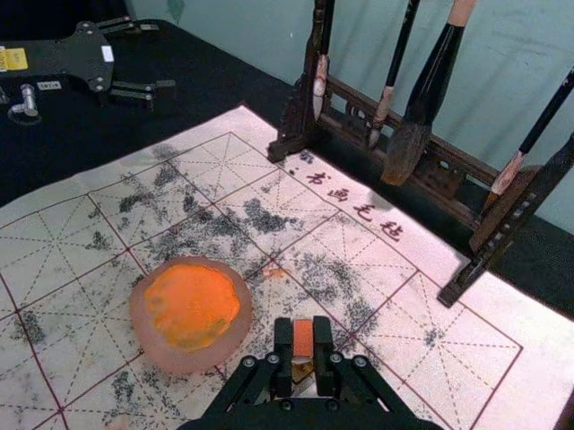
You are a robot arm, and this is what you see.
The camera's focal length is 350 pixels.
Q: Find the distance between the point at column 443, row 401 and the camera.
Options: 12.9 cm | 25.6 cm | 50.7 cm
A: 25.6 cm
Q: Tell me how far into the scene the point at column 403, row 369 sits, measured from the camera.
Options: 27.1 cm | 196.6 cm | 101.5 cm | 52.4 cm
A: 27.1 cm
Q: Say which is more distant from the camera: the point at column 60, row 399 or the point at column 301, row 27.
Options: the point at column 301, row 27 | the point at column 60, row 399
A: the point at column 301, row 27
